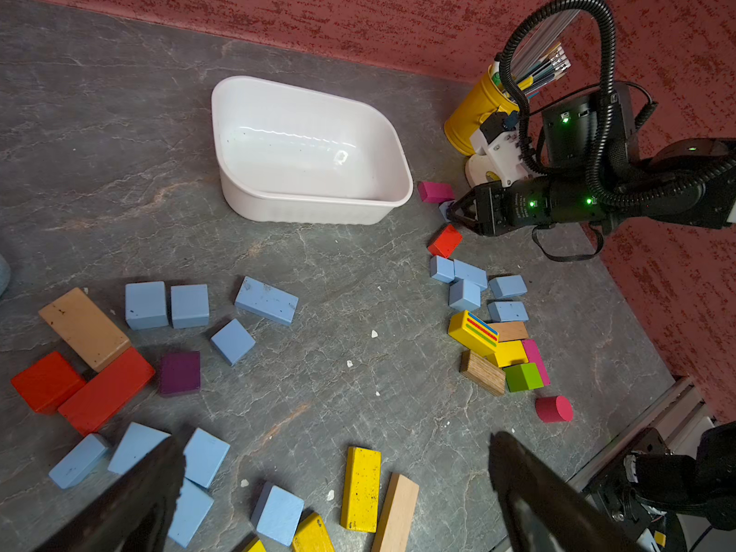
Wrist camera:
Do you know how far the fingertips are from the wood block at pixel (78, 320)? Reply in plain English.
Answer: From the end effector fingertips to the wood block at pixel (78, 320) it is 24.8 centimeters.
What lateral offset do the fingertips have to make up to be aligned with the white tub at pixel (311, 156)? Reply in plain English.
Answer: The arm's lateral step to align the jaws with the white tub is 3.6 centimeters to the left.
What about the purple block at pixel (179, 366), within 40 centimeters of the jaw tips? Return a boolean.
Answer: True
How much left-right adjustment before the fingers are lined up with the blue cube at pixel (145, 296)? Reply in plain English.
Answer: To line the gripper up with the blue cube at pixel (145, 296), it needs to move 16.4 centimeters to the left.
How far past the fingertips, in the pointing direction, is the blue cube at pixel (145, 296)? Reply in plain English.
Answer: The forward distance from the fingertips along the approach axis to the blue cube at pixel (145, 296) is 16.7 centimeters.
